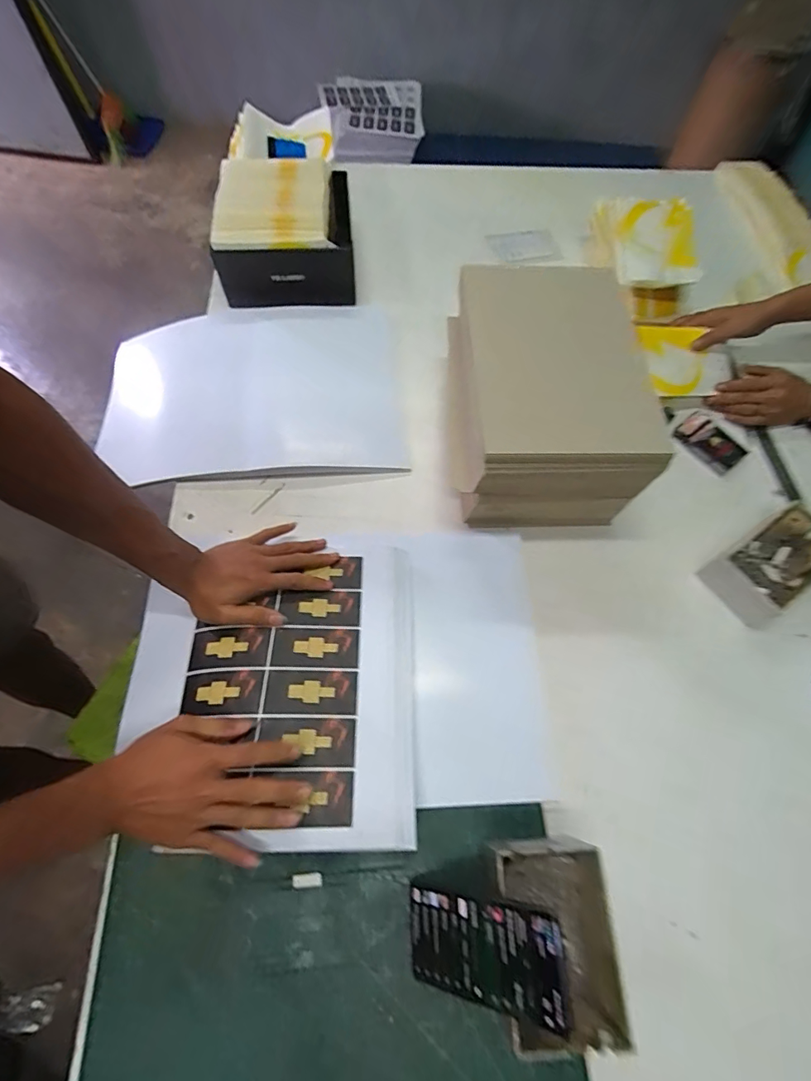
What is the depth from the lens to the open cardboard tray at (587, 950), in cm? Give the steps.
Edges: (551, 839), (572, 1055)
Actual span across the view ≈ 20.1 cm
Span in pixels = √((572 − 551)² + (1055 − 839)²) = 217 px
Focal length ≈ 460 px
Depth = focal length × actual span ÷ span in pixels = 460 × 20.1 ÷ 217 = 42.6 cm
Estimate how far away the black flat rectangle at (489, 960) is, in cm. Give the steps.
Edges: (410, 884), (569, 1034)
Actual span across the view ≈ 18.7 cm
Span in pixels = √((569 − 410)² + (1034 − 884)²) = 219 px
Depth = focal length × actual span ÷ span in pixels = 460 × 18.7 ÷ 219 = 39.3 cm
